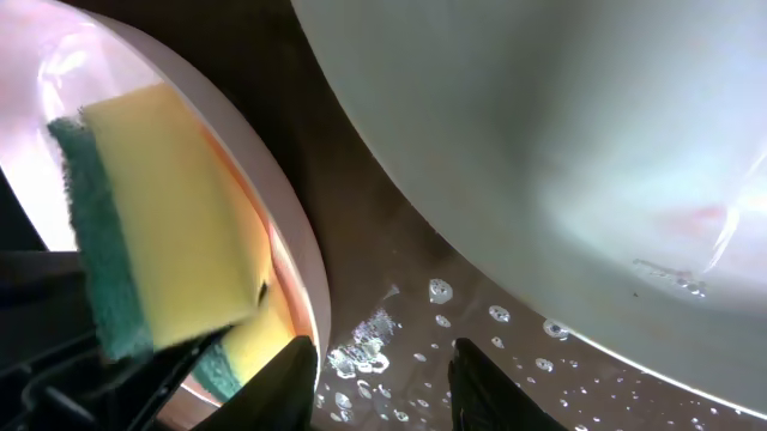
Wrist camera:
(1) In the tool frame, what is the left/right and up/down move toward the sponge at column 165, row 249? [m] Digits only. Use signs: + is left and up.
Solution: (0.051, 0.025)
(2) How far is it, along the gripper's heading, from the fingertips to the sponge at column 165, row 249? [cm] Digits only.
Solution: 0.8
